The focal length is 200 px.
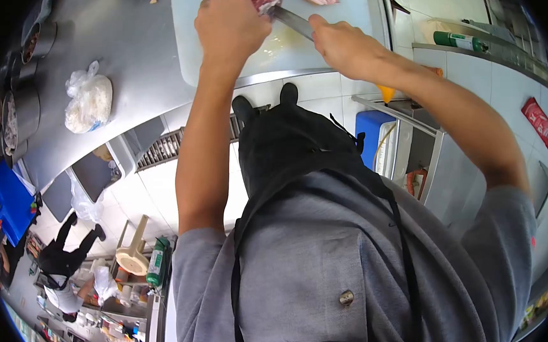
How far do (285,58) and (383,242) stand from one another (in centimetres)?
33.5

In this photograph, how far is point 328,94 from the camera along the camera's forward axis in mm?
1226

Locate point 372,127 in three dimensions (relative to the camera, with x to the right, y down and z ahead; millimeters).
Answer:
(671, -306, 1202)

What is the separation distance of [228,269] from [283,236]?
7.4 cm

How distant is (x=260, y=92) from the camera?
1.151 m

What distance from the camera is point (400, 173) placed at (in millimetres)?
1219

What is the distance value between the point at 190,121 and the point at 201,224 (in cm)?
13.8

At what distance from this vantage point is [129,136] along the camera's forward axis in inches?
28.22

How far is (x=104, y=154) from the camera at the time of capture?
2.067ft

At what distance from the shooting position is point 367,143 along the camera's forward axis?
4.120 feet

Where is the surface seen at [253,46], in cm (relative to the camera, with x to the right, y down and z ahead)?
(-2.4, -14.1, 18.9)

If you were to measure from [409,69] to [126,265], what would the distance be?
1942 mm

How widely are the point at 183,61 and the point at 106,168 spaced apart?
2.352 feet

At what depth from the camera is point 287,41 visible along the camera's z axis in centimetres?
31.4

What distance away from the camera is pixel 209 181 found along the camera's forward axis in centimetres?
23.8

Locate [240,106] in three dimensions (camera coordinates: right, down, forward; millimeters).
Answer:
(-208, -408, 1172)

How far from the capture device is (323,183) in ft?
0.837
